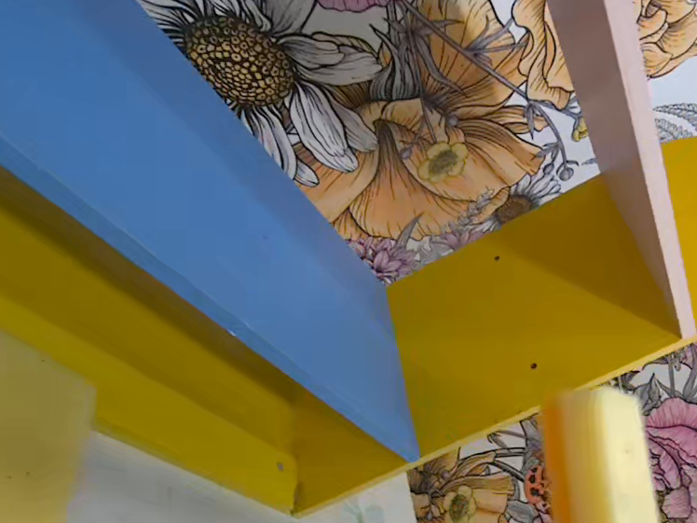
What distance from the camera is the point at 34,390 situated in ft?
1.30

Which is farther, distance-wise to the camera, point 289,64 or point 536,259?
point 289,64

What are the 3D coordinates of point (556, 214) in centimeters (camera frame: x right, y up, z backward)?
(21.3, 4.4, -62.2)

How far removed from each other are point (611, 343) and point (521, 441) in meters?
0.45

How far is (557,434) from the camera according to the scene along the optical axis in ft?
0.55

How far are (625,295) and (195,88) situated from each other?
0.38 metres

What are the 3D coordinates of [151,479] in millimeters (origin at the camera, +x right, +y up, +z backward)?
(-141, -153, -482)

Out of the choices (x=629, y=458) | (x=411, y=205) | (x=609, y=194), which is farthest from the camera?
(x=411, y=205)

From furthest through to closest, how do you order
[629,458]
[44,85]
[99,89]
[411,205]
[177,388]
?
[411,205] → [177,388] → [99,89] → [44,85] → [629,458]

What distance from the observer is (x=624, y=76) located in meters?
0.31

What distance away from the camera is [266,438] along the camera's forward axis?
61.0 centimetres

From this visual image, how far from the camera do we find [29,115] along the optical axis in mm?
327

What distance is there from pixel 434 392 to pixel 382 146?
0.948 feet

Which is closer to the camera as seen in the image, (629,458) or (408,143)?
(629,458)

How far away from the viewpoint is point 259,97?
27.23 inches

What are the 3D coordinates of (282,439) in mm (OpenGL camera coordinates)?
(-62, -167, -631)

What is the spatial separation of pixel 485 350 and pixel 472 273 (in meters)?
0.09

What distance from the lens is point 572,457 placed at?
0.16 m

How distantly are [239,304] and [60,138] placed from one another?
12.6 cm

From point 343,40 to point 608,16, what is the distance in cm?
40.2

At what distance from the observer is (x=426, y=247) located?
88.5cm

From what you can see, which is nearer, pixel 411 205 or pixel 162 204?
pixel 162 204

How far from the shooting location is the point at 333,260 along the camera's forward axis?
58.9 centimetres
